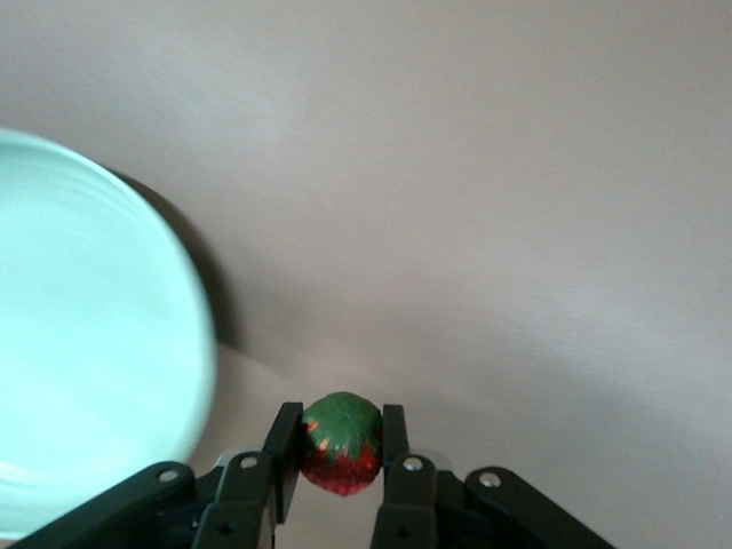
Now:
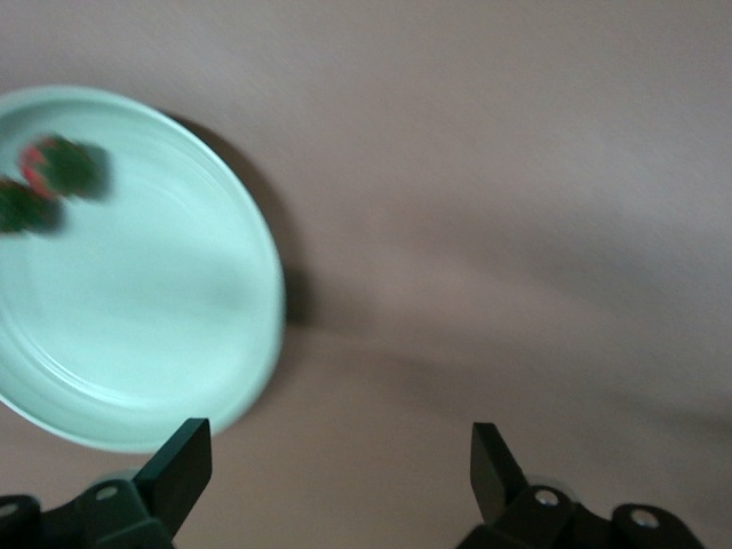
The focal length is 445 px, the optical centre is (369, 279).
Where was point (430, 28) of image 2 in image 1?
[422, 188]
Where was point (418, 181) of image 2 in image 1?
[375, 322]
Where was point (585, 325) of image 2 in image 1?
hidden
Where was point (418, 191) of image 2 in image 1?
[372, 331]
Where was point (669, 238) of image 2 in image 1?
[596, 437]
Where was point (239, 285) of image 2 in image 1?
[165, 376]
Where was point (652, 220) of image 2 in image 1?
[584, 416]
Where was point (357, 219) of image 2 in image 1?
[306, 341]
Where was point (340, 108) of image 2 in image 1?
[319, 233]
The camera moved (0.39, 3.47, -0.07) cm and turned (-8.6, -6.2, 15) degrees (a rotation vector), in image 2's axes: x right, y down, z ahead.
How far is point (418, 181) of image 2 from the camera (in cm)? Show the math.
In image 1: (375, 322)
Lens distortion: small
Without the rotation = (375, 322) rotated by (8.6, 6.2, -15) degrees = (425, 246)
Shift in y = 246 − 181 = 65 px
Pixels from centre = 246 − 279 = -33 px
Depth = (focal length × move down − pixels from centre × move ahead) ÷ shift = (445 × 3.47 − (-33) × (-0.07)) ÷ 65 = (1544.15 − 2.31) ÷ 65 = 1541.84 ÷ 65 = 23.7 cm
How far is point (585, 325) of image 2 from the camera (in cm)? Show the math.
In image 1: hidden, so can't triangulate
Depth ≈ 24.8 cm
